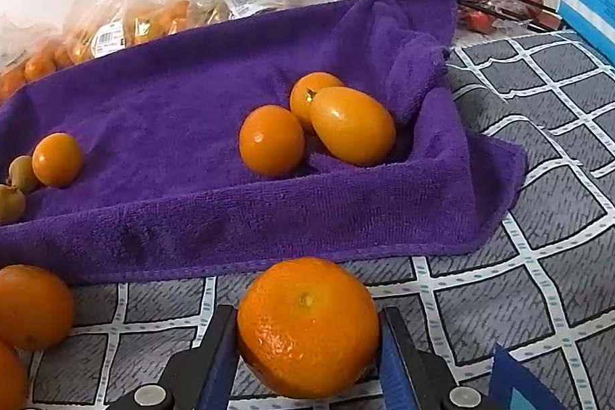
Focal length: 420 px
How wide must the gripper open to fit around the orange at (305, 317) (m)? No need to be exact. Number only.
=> 0.04
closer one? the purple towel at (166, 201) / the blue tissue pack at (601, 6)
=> purple towel
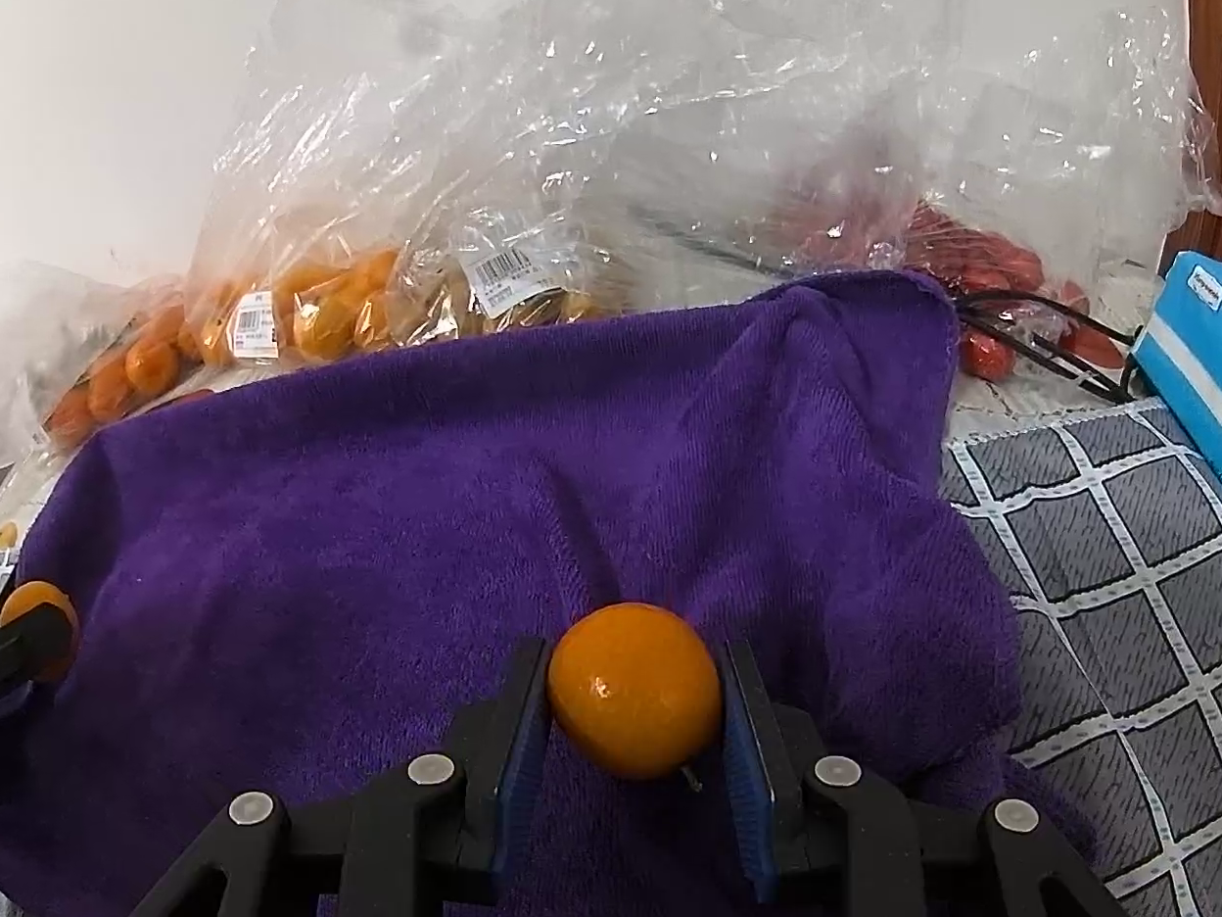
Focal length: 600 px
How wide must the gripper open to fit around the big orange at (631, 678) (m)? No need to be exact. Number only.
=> 0.03
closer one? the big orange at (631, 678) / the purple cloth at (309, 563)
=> big orange
